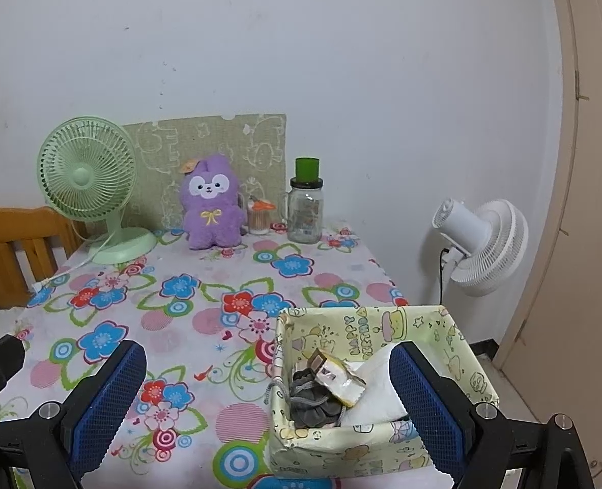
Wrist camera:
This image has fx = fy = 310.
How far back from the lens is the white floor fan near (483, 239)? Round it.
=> 76 centimeters
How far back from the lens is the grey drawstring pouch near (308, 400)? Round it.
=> 26 centimeters
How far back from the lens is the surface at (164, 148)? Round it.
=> 71 centimeters
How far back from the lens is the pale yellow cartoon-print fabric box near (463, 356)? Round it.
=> 28 centimeters
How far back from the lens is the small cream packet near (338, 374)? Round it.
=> 26 centimeters
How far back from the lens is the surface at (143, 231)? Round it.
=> 71 centimeters
